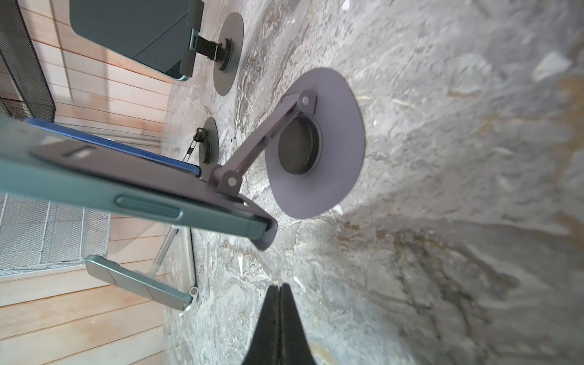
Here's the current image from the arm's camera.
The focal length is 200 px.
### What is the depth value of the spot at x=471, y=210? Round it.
Approximately 6 cm.

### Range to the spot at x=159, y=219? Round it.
Approximately 6 cm.

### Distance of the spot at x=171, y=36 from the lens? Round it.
Approximately 18 cm.

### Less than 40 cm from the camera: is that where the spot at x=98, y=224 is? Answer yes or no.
No.

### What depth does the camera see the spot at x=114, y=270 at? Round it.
Approximately 27 cm.

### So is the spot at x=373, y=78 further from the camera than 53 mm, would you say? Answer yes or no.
Yes.

